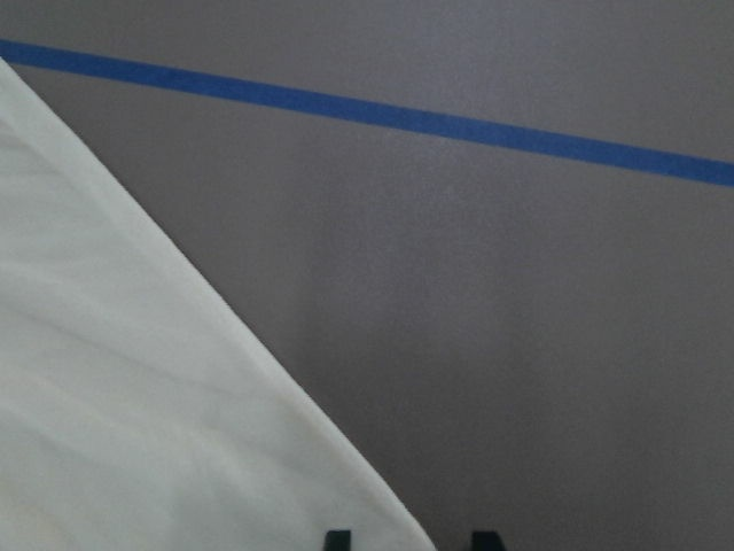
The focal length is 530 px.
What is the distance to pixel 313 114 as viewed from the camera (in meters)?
0.205

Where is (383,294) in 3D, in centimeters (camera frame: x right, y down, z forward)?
(0.5, 0.7, 18.1)

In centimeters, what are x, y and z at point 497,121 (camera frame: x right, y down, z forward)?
(4.9, -5.9, 20.4)

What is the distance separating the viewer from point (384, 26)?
21.9 centimetres

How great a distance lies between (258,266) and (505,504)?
4.34 inches

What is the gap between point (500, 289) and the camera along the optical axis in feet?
0.597

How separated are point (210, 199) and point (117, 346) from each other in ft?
0.197

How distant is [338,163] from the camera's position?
198mm

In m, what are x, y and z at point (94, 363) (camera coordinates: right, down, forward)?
(-0.089, 0.029, 0.171)

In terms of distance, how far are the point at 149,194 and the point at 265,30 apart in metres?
0.084

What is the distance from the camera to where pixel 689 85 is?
8.24 inches

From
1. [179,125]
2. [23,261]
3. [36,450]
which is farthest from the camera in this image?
[179,125]

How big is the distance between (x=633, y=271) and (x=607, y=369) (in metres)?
0.037

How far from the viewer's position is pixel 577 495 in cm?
16.1

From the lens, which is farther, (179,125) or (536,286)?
(179,125)

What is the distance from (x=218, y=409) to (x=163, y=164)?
0.309 feet

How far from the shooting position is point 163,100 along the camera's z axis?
20.8 centimetres

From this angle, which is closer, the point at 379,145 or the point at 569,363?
the point at 569,363

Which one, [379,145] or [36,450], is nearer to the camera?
[36,450]

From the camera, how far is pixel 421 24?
0.720 ft

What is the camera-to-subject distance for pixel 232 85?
0.210 m

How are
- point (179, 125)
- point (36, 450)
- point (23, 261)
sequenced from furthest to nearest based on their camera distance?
point (179, 125)
point (23, 261)
point (36, 450)

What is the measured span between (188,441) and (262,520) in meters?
0.033
